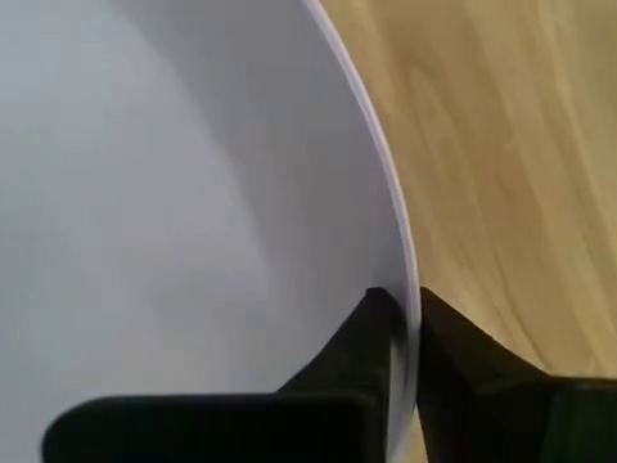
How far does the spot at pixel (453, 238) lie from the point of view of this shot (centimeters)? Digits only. 11.4
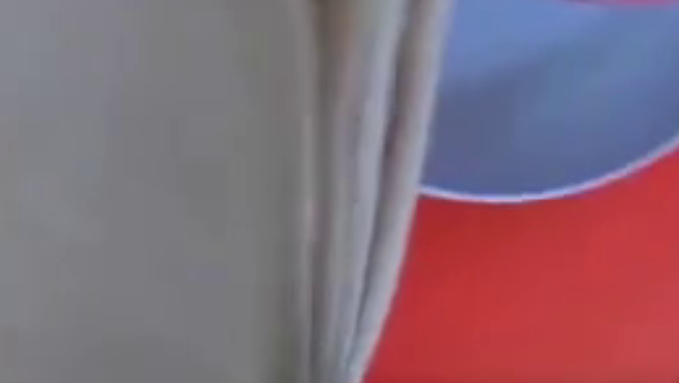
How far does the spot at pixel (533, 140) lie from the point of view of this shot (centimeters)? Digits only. 31.8
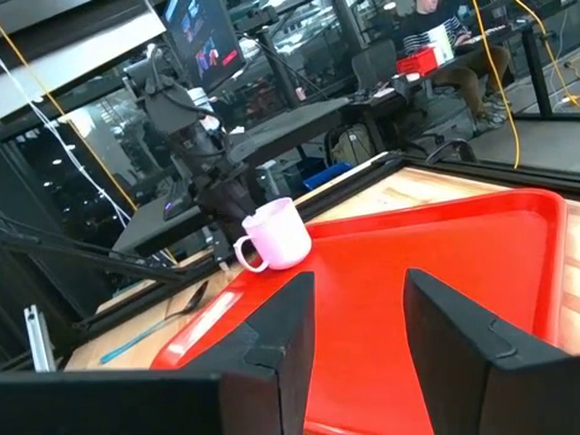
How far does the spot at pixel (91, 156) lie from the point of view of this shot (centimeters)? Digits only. 335.3
